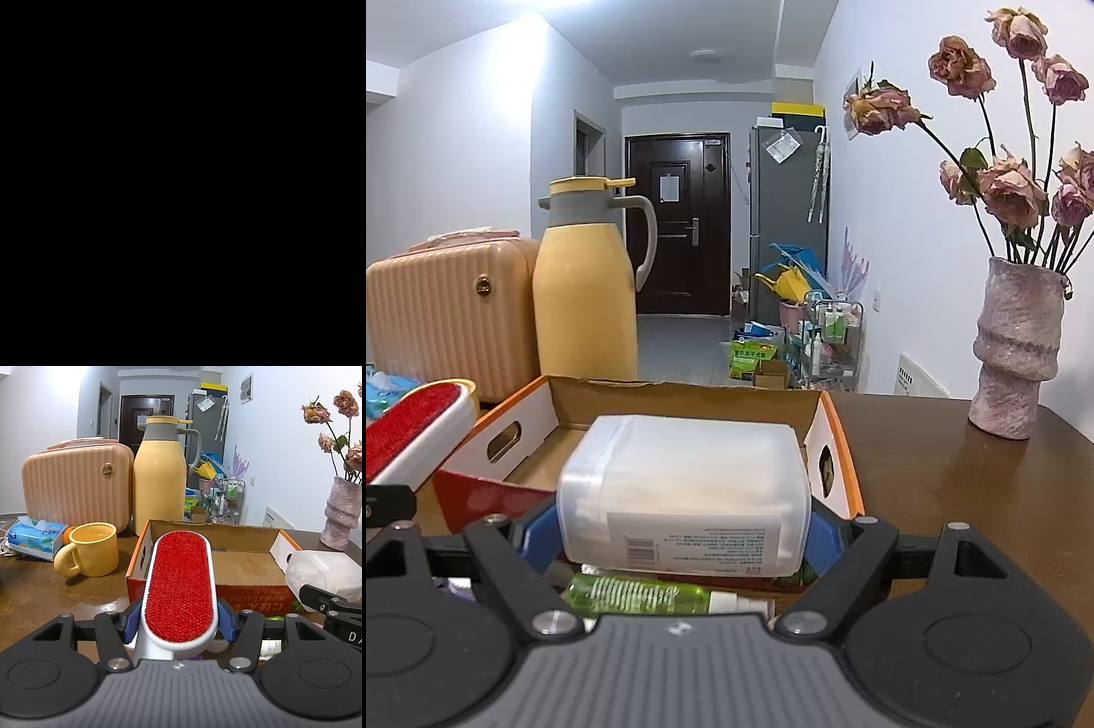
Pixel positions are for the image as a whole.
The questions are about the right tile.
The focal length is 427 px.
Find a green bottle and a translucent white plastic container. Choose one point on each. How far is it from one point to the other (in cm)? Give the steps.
Green bottle: pixel (641, 594), depth ≈ 23.9 cm
Translucent white plastic container: pixel (686, 494), depth ≈ 11.9 cm
Offset in the image plane ≈ 9.6 cm
Depth offset = 23.9 − 11.9 = 12.0 cm
Straight-line distance = √(offset in the image plane² + depth offset²) = √(9.6² + 12.0²) = 15.4 cm
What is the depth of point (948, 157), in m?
0.922
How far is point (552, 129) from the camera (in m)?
2.599
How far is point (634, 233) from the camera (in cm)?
456.6
